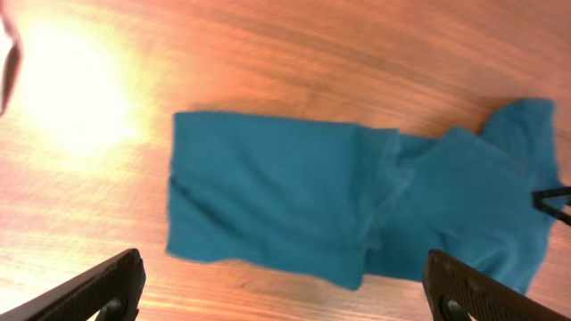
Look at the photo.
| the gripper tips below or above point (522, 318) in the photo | above |
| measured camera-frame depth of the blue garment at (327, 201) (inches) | 12.1 |
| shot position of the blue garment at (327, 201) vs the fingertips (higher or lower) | higher |
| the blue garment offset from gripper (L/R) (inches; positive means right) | +1.8 |
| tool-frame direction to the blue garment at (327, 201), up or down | down |
